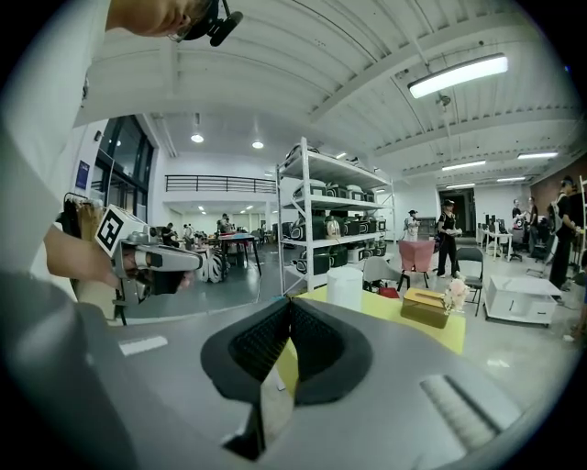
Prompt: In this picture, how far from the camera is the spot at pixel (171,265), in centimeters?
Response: 16.5

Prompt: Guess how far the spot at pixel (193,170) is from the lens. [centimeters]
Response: 572.7

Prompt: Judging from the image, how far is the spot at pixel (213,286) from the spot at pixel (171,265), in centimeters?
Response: 231.9

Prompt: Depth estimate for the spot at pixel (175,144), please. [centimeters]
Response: 463.7

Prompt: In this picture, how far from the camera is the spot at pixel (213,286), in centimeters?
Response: 200.9

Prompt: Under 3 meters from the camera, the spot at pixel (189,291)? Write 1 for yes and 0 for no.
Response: 1

